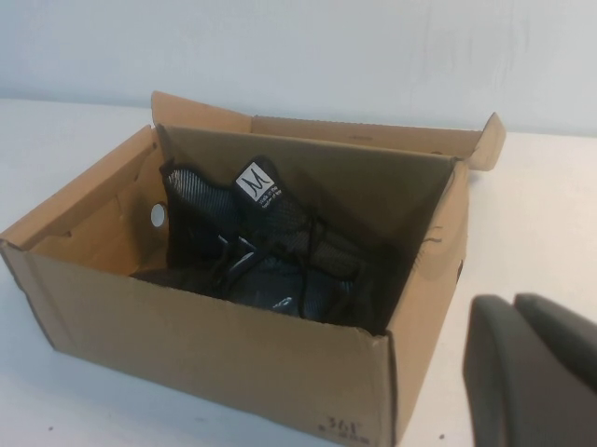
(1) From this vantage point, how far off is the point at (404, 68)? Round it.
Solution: 74 centimeters
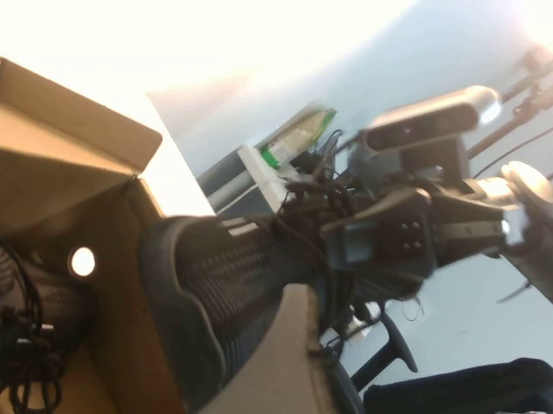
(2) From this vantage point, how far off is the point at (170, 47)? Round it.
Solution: 86 centimeters
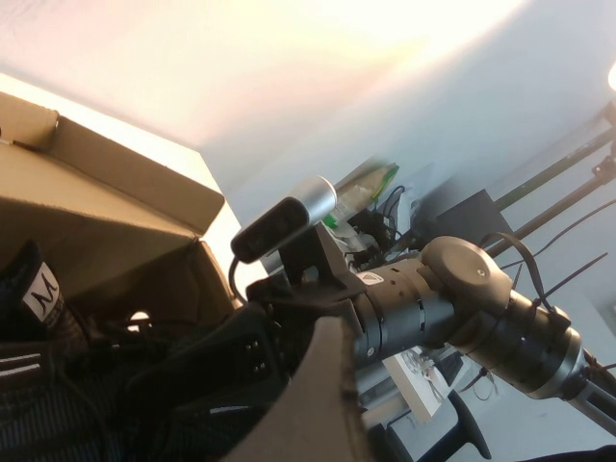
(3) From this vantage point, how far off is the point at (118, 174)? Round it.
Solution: 53 centimeters
